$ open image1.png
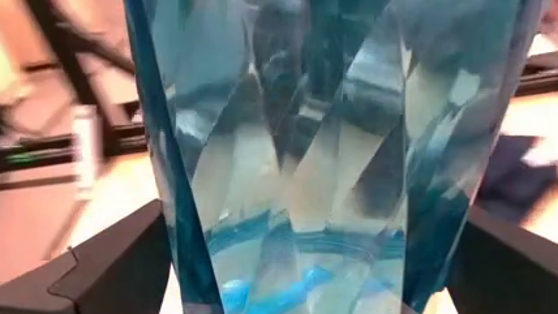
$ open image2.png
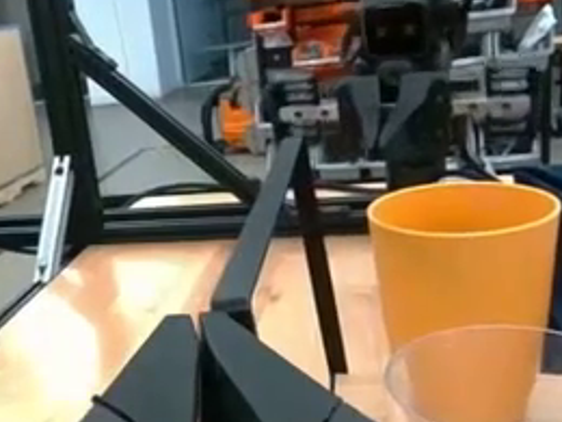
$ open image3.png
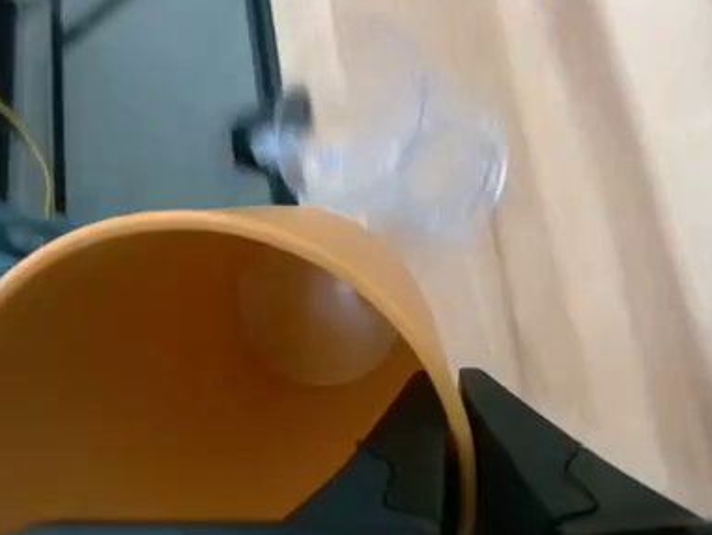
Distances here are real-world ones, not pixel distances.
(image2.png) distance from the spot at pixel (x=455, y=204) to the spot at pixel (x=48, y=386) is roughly 0.310 m
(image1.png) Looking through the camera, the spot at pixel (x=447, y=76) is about 0.066 m away.
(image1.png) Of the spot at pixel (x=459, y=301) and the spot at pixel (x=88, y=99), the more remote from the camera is the spot at pixel (x=88, y=99).
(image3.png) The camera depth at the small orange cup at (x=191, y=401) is 0.148 m.
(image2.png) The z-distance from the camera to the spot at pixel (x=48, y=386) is 0.490 m.
